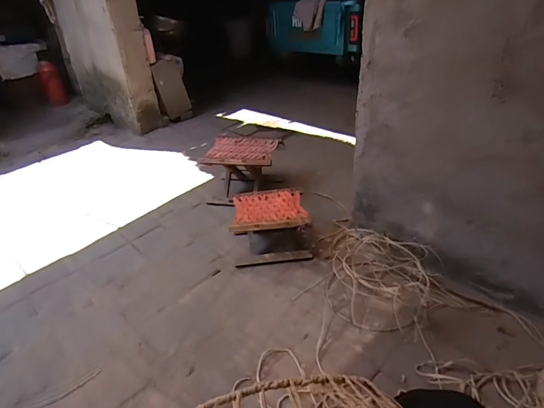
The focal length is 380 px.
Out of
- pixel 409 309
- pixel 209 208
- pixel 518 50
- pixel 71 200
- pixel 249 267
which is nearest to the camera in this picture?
pixel 518 50

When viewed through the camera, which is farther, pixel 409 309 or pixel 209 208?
pixel 209 208

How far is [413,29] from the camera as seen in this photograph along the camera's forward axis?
3.452ft

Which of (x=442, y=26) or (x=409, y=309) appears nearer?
(x=442, y=26)

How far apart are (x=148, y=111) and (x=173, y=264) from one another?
5.084ft

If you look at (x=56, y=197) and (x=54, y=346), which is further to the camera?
(x=56, y=197)

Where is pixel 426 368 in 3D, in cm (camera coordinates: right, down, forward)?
(42.0, 45.1, 108.1)

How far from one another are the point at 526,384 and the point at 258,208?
910mm

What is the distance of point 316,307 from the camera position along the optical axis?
1.26 meters

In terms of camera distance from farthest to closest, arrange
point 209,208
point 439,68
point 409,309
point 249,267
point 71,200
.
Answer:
point 71,200, point 209,208, point 249,267, point 409,309, point 439,68

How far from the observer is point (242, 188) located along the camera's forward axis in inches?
75.97

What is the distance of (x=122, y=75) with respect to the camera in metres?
2.43

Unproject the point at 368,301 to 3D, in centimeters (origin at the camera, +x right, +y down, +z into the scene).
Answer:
(29.8, 30.7, 122.1)

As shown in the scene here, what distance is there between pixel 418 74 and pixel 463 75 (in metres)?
0.12

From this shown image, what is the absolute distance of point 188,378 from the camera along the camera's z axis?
1.03 meters

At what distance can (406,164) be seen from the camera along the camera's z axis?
49.29 inches

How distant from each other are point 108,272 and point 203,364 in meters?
0.61

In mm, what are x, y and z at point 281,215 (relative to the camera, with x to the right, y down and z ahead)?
(29, 41, 1364)

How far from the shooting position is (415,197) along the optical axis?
1292mm

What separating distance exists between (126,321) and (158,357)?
7.08 inches

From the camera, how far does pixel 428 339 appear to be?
1157mm

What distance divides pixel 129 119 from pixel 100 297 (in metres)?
1.67

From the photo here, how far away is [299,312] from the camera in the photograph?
1.24m
